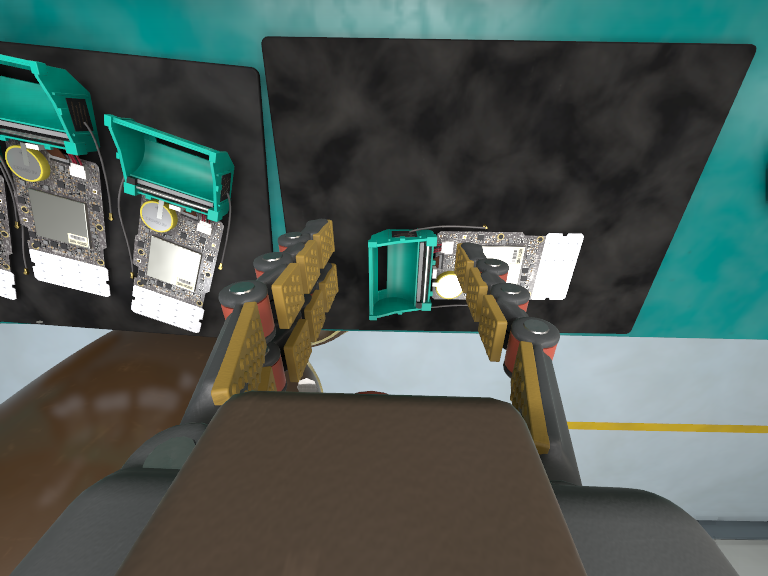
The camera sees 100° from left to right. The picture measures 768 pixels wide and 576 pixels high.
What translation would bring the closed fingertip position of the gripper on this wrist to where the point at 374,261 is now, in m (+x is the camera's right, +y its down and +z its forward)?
(-0.013, -0.013, 0.095)

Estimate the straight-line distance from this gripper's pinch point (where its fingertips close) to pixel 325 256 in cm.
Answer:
3.6

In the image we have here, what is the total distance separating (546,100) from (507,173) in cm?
5.2

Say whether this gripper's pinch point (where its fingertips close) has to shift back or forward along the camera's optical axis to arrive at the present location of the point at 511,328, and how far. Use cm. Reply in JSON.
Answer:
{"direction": "back", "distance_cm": 6.0}

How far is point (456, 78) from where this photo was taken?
22.0 centimetres

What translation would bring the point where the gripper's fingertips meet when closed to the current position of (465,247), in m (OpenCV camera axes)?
(0.038, -0.013, 0.002)

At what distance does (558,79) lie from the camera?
0.22 m

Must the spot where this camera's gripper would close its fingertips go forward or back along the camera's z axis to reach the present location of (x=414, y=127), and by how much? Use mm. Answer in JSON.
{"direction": "forward", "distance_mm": 65}

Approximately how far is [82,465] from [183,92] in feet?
0.92

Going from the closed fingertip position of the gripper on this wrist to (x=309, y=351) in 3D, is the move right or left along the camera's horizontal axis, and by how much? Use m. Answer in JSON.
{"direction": "left", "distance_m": 0.037}

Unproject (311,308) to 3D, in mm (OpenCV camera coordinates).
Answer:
(-32, 9, 145)

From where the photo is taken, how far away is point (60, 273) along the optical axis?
28.6 centimetres

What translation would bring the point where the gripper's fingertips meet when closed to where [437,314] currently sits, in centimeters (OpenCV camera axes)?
(4.6, 3.4, 13.9)

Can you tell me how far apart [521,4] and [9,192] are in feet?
1.32

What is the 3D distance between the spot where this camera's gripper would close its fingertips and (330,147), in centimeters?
12.8

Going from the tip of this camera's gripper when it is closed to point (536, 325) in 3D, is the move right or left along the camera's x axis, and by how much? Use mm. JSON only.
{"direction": "right", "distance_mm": 45}

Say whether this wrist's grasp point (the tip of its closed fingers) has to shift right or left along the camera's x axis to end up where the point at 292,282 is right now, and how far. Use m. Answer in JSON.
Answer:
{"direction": "left", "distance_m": 0.039}

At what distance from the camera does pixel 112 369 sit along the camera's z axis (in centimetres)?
31.3

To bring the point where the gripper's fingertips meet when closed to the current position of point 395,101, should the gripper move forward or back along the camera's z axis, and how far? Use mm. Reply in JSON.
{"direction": "forward", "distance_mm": 58}

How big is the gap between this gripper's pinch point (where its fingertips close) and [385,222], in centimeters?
10.8
